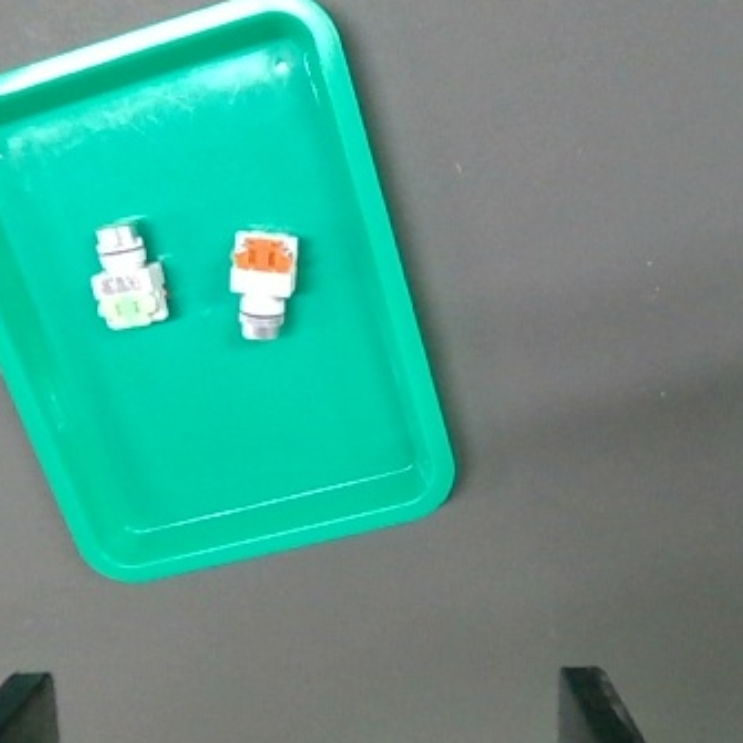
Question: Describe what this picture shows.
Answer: A green tray on a dark grey surface holds small white parts with coloured sections, and dark gripper tips show at the bottom edge.

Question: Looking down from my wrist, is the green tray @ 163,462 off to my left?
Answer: Yes.

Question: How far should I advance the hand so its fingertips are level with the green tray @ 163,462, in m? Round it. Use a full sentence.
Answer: Along the tool axis, the green tray @ 163,462 sits beyond the tool tip by 0.43 metres.

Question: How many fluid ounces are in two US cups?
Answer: 16 fluid ounces

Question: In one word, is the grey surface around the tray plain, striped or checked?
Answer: Plain

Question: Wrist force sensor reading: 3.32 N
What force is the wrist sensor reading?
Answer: 3.32 N

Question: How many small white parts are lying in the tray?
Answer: Two

